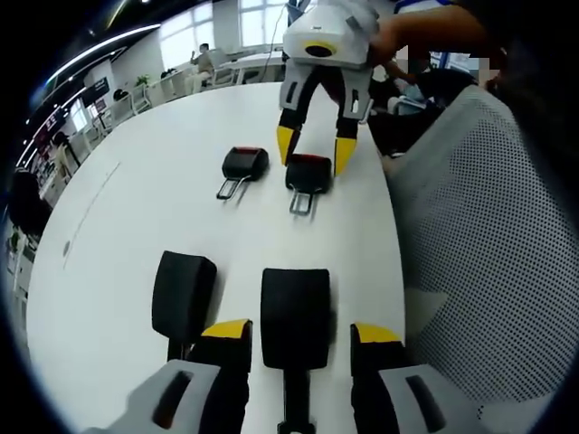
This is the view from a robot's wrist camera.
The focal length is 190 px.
**the surface at x=177, y=231 vs the surface at x=188, y=258, which is further away**
the surface at x=177, y=231

**How far does the camera sit from the surface at x=288, y=156?**
225 mm

**Which object has the greater depth, the surface at x=154, y=244 or the surface at x=232, y=105?**
the surface at x=232, y=105

